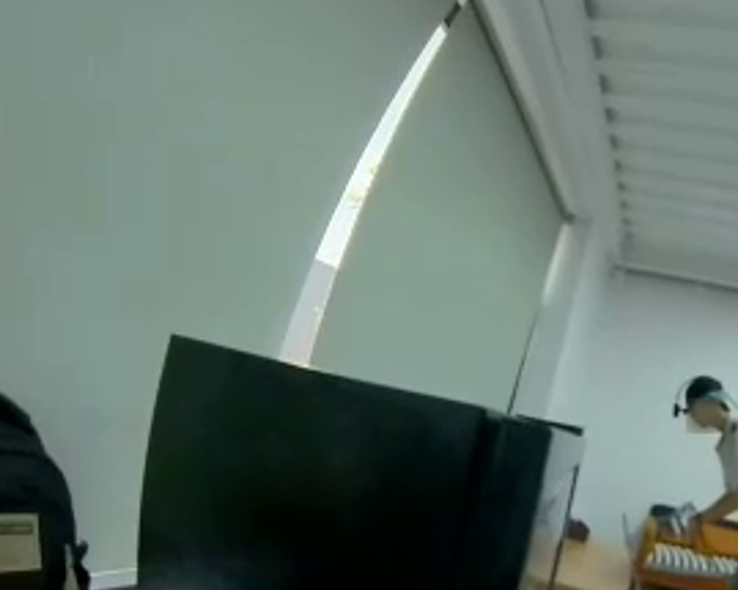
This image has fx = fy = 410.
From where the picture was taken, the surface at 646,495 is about 2.50 metres away.
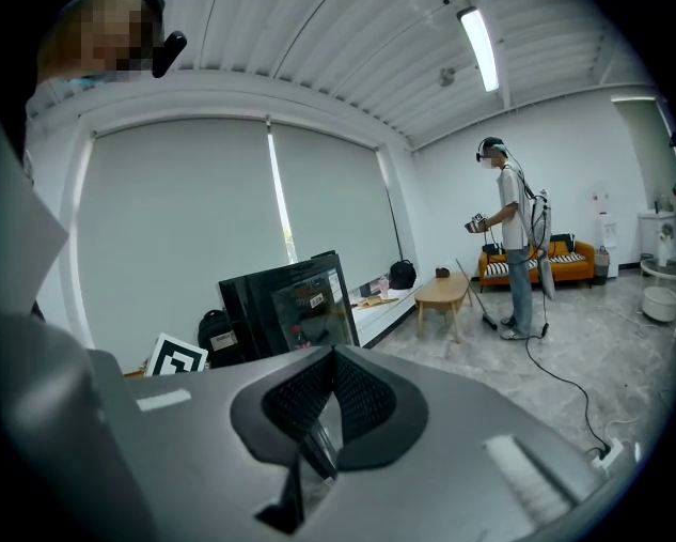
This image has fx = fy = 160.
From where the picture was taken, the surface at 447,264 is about 2.72 metres away.
